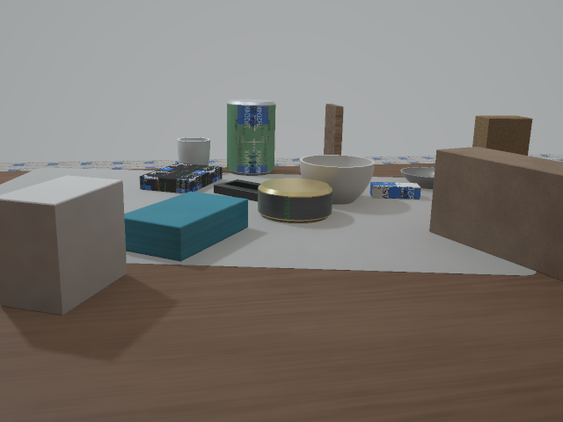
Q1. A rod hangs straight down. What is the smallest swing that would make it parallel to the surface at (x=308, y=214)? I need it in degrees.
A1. 0°

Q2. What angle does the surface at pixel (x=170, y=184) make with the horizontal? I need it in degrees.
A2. 89°

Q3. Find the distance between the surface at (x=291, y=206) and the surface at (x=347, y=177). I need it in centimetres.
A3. 10.2 centimetres

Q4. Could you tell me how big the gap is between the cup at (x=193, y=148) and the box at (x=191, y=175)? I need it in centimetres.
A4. 1.8 centimetres

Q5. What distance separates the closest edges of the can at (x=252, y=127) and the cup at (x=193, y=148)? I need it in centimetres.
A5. 2.6 centimetres

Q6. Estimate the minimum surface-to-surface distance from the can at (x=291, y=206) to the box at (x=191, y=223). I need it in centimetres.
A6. 3.6 centimetres

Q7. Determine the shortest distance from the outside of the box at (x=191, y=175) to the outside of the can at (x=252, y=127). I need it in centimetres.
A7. 3.7 centimetres

